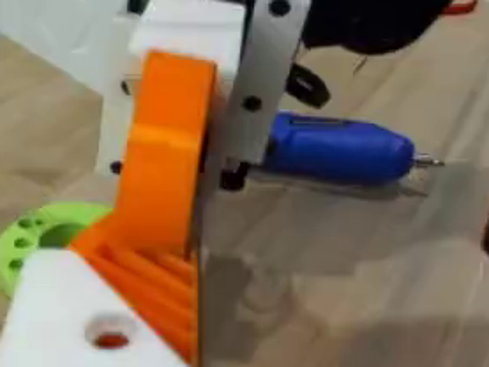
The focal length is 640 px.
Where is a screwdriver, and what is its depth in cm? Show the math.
Location: (336, 150)
Edge pixels: (348, 185), (357, 122)
Span in the image = √((357 - 348)² + (185 - 122)²) = 64 px
Actual span ≈ 4.8 cm
Distance = focal length · actual span / span in the image = 640 · 4.8 / 64 = 48.0 cm
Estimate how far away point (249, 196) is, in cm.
47.8
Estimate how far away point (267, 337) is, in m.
0.367
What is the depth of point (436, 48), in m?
0.732
